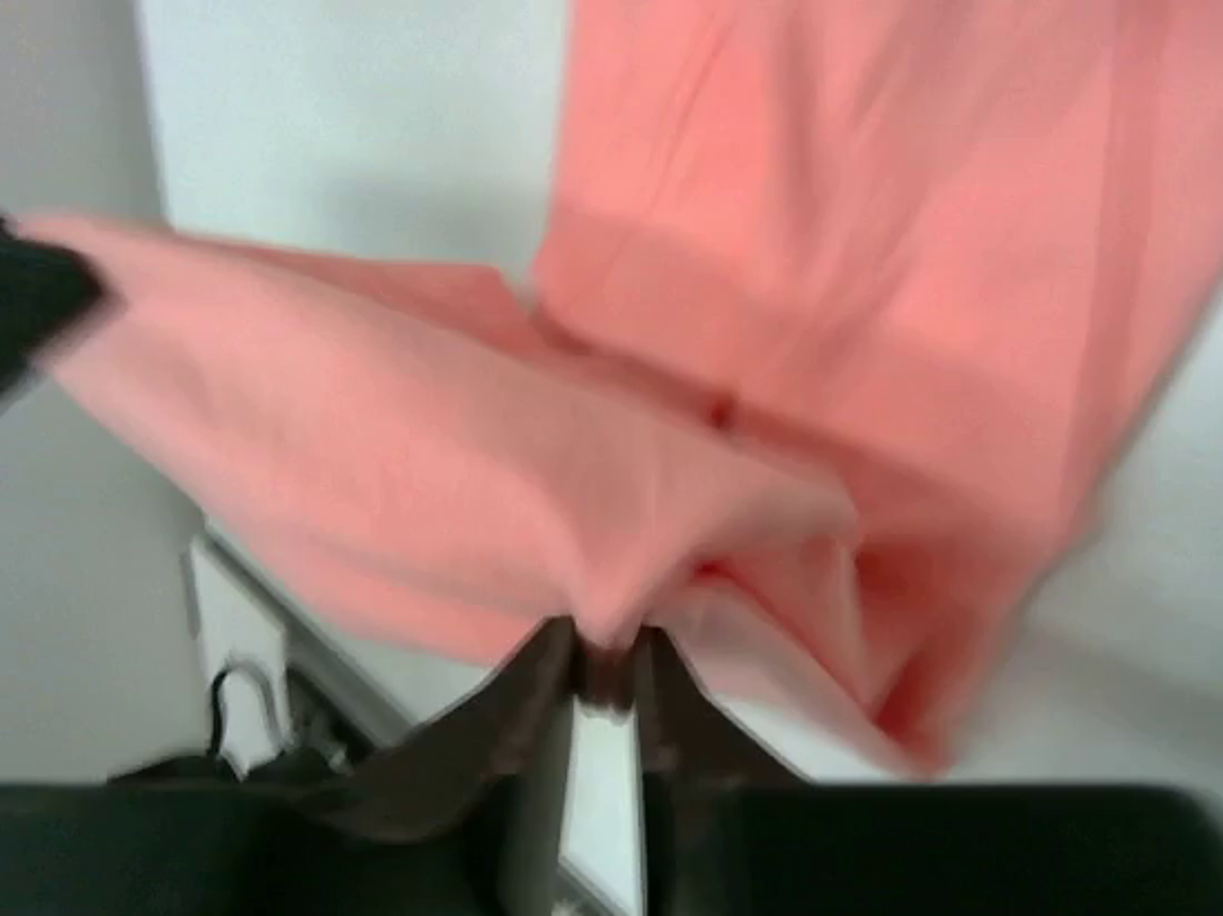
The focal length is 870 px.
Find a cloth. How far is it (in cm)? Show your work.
Location: (879, 261)
Edges: (63, 383), (1155, 383)
Size in pixels = 1155 - 63 = 1092 px
Actual size ≈ 27.0 cm
Depth = focal length · actual size / size in pixels = 870 · 27.0 / 1092 = 21.5 cm
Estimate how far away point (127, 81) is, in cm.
61.7
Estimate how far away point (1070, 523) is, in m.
0.209
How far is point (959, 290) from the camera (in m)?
0.217
